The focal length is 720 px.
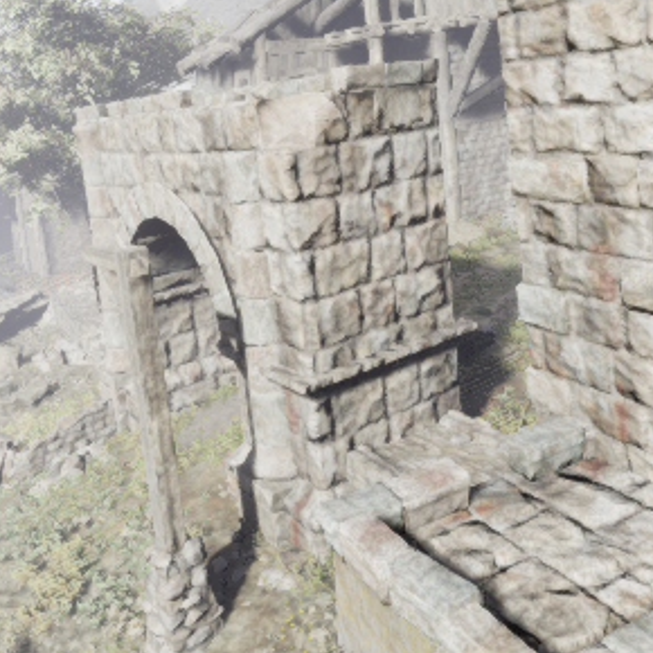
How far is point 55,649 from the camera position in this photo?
10.1 metres

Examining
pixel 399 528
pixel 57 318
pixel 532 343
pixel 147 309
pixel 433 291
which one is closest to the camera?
pixel 399 528

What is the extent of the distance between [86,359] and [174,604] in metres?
11.9

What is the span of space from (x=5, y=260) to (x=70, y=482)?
120 ft

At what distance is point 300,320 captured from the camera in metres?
9.02

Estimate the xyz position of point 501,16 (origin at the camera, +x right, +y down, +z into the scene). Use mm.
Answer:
(1351, -2430, 5440)

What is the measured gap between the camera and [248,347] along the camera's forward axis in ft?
31.9

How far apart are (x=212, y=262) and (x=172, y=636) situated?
4.63m

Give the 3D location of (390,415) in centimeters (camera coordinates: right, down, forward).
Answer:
(80, 109, 1018)

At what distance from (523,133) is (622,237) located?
42.6 inches

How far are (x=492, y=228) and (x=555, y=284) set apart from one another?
15.8 m

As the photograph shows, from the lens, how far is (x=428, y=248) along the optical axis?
1004cm

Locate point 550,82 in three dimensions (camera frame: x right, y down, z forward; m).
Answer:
(1.64, -1.83, 5.28)

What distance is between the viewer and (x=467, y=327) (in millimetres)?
10535

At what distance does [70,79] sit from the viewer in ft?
89.6

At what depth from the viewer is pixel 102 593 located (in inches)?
411

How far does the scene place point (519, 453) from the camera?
19.2 feet

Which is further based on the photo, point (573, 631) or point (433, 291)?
point (433, 291)

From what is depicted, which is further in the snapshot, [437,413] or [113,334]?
[113,334]

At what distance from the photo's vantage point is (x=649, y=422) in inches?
220

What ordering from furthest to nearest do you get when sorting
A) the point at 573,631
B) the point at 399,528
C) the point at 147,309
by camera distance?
the point at 147,309, the point at 399,528, the point at 573,631

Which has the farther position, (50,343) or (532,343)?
(50,343)

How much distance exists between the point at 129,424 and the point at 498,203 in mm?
13806
